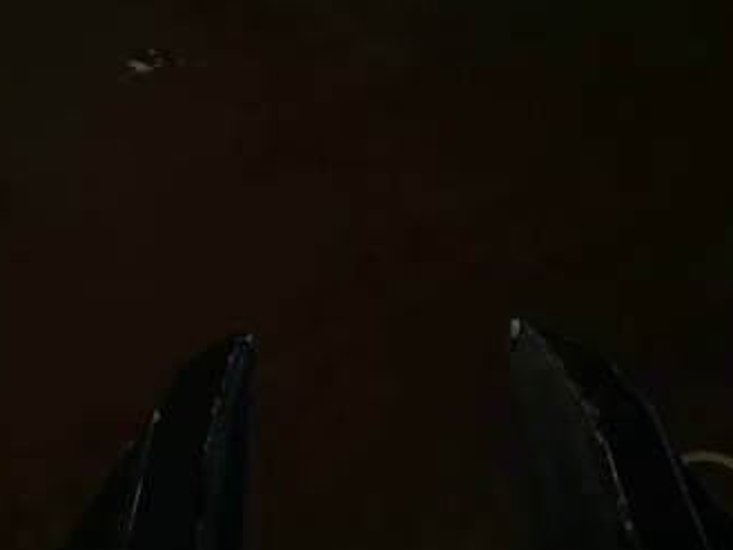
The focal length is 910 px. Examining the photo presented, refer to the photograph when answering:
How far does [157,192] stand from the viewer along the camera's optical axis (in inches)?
11.25

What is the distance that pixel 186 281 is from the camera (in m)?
0.260

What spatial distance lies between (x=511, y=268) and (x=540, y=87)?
7.0 centimetres

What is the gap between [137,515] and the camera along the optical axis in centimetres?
7.6

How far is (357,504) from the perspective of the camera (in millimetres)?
212

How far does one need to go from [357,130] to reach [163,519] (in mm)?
223

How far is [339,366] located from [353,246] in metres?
0.040

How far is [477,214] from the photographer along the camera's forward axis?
0.258 m

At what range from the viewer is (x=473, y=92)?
28.9 centimetres

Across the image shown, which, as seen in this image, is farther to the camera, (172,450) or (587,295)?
(587,295)

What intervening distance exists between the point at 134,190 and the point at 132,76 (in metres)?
0.059

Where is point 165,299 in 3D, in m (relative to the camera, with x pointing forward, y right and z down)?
(0.258, -0.057, 0.007)

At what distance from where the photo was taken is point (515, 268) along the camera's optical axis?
0.805 ft

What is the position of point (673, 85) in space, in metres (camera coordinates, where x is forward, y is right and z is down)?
(0.276, 0.091, -0.056)

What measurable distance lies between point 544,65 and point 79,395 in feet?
0.564

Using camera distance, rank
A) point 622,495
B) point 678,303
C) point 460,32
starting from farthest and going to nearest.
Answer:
point 460,32 → point 678,303 → point 622,495

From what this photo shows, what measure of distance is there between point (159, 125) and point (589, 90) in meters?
0.140

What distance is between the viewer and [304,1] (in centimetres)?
33.6

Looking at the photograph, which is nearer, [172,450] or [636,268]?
[172,450]

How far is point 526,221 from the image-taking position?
0.832 ft

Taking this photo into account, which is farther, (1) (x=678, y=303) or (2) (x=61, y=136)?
(2) (x=61, y=136)

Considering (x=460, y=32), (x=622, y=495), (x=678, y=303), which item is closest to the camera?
(x=622, y=495)

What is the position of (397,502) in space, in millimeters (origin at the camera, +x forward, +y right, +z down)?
(211, 7, 51)
